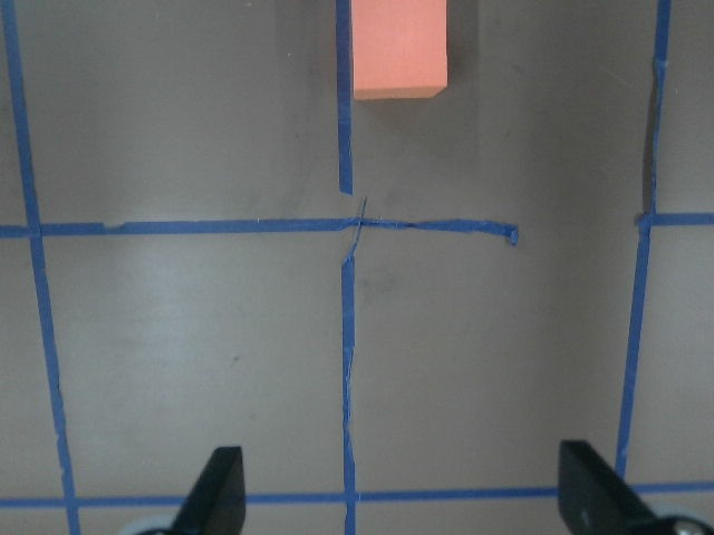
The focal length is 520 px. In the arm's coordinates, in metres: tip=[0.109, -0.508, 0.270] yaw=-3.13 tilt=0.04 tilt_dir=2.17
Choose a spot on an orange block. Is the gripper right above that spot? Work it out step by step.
Orange block: at (397, 33)
Going straight down, the gripper lands at: (368, 294)
Error right in the image ≈ 0.019 m
Error up in the image ≈ 0.180 m
Image right, in the arm's axes = (cos(yaw), sin(yaw)) = (cos(-3.13), sin(-3.13)) = (-1.000, -0.012)
Image up, in the arm's axes = (-sin(yaw), cos(yaw)) = (0.012, -1.000)
Move = error right · image right + error up · image up = 0.019 · (-1.000, -0.012) + 0.180 · (0.012, -1.000) = (-0.017, -0.180) m
Target = tip + move = (0.109, -0.508) + (-0.017, -0.180) = (0.092, -0.688) m
Distance to move = √((-0.017)² + (-0.180)²) = 0.181 m
Lined up (within 0.02 m)? 0.181 ≥ 0.02, so no
